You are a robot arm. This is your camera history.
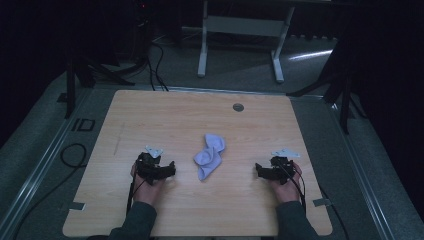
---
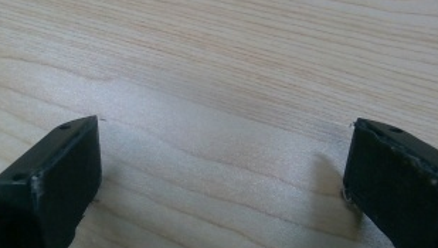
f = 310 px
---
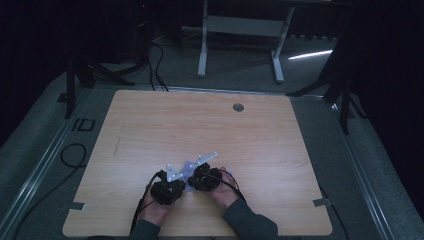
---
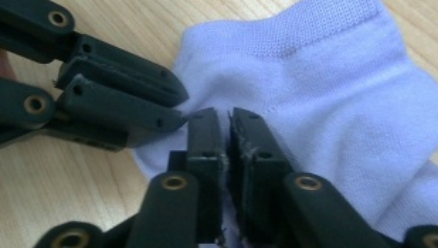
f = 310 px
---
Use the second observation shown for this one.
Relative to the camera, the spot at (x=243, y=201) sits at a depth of 10.0 cm.
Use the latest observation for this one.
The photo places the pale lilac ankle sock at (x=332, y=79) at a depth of 9.4 cm.
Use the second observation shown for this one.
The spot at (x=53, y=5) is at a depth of 13.3 cm.
